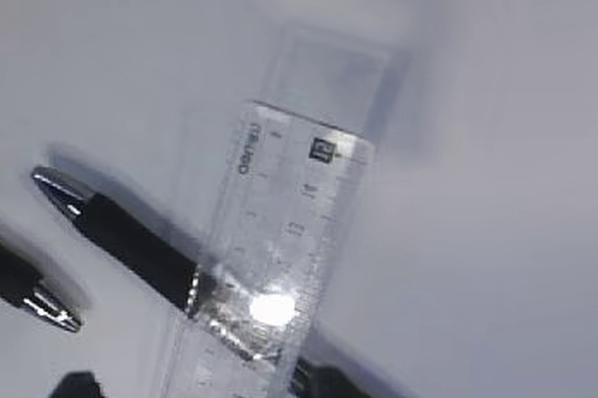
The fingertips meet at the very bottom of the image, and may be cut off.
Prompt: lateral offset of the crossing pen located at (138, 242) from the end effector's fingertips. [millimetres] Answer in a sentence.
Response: Lining my fingers up with the crossing pen located at (138, 242) takes a sideways move of 12 millimetres left.

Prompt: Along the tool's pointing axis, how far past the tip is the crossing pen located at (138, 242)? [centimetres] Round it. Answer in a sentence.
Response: Along where the gripper points, the separation between its tips and the crossing pen located at (138, 242) is 9 centimetres.

